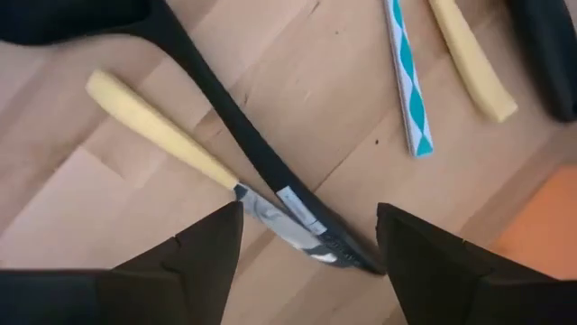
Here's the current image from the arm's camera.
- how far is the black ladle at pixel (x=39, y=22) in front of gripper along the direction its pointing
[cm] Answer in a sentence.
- Ignoring sideways offset, the black ladle at pixel (x=39, y=22) is ahead of the fingertips along the gripper's axis by 8.2 cm.
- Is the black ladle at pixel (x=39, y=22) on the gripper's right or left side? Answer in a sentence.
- With the gripper as reference, the black ladle at pixel (x=39, y=22) sits to the left.
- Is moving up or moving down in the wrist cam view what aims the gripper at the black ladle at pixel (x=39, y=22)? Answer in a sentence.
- Judging by the wrist camera, the tool tip reaches alignment with the black ladle at pixel (x=39, y=22) by moving up.
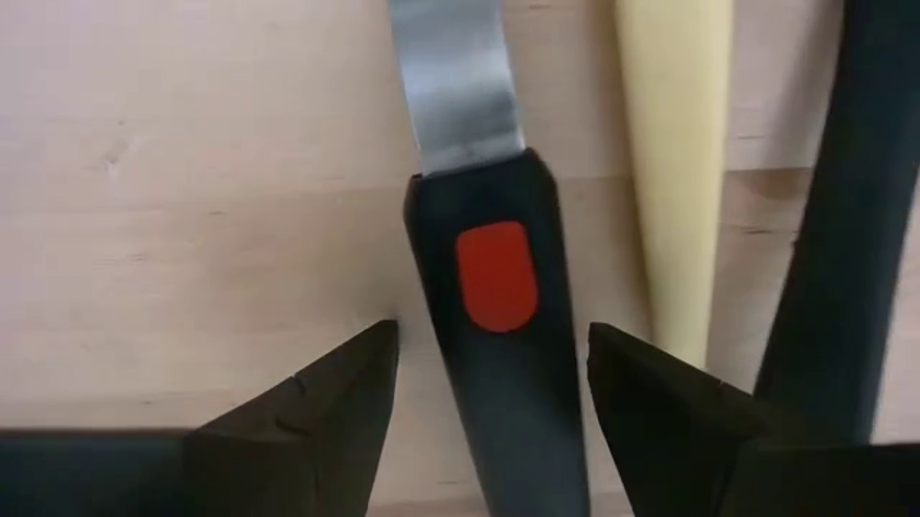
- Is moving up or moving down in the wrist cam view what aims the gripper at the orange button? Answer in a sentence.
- Judging by the wrist camera, the tool tip reaches alignment with the orange button by moving up.
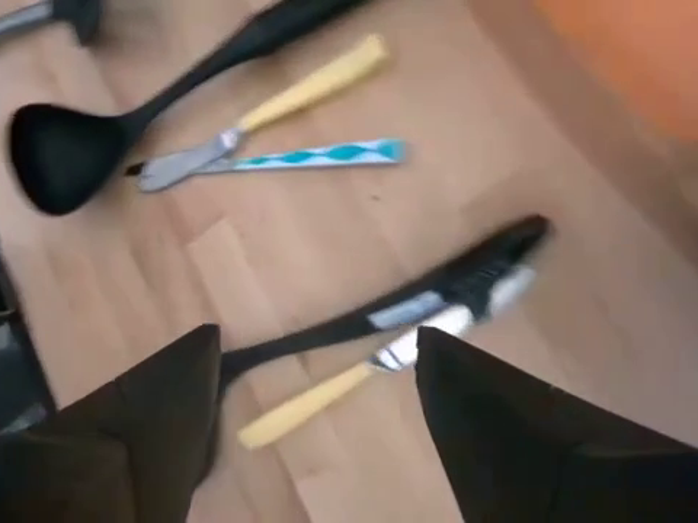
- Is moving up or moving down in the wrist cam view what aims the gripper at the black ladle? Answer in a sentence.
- Judging by the wrist camera, the tool tip reaches alignment with the black ladle by moving up.
